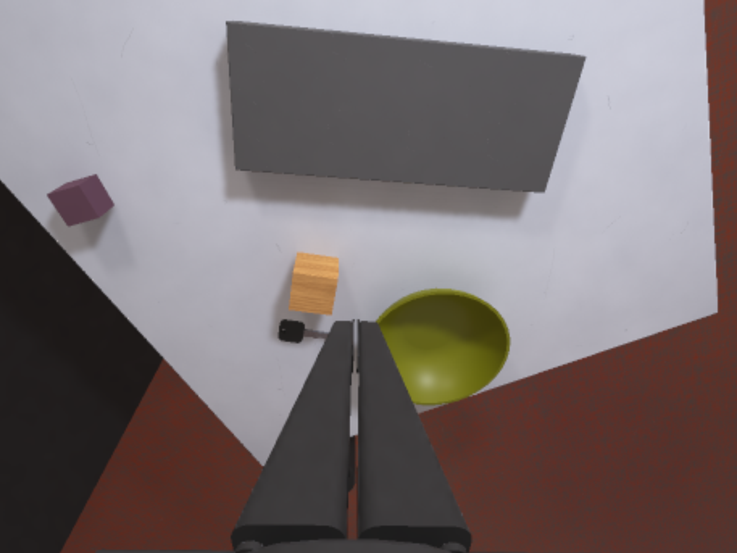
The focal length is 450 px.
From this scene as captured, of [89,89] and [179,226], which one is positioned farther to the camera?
[179,226]

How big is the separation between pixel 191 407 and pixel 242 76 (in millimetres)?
1308

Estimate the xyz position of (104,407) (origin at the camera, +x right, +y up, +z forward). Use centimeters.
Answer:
(-45.1, -22.3, 75.5)

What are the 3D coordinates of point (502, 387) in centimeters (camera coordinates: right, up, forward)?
(42.2, -35.1, 140.7)

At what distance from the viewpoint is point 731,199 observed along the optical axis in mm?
1111

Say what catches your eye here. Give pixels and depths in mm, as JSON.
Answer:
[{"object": "bowl", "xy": [445, 344], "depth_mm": 460}, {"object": "box", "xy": [397, 107], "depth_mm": 321}, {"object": "block", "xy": [313, 284], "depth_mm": 378}, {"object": "key", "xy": [297, 331], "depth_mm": 444}]

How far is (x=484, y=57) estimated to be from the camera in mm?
308

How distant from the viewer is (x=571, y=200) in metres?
0.390

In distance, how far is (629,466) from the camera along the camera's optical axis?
1.634m

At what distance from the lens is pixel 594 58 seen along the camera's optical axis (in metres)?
0.333

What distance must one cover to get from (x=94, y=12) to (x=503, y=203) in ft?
1.104

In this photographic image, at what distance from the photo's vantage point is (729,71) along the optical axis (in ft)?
3.155

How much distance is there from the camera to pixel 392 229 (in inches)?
15.61

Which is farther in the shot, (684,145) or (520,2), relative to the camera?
(684,145)

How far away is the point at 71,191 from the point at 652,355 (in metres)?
1.525

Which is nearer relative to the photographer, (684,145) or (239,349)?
(684,145)

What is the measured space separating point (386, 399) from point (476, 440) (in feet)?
5.098

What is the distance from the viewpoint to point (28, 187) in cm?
36.4
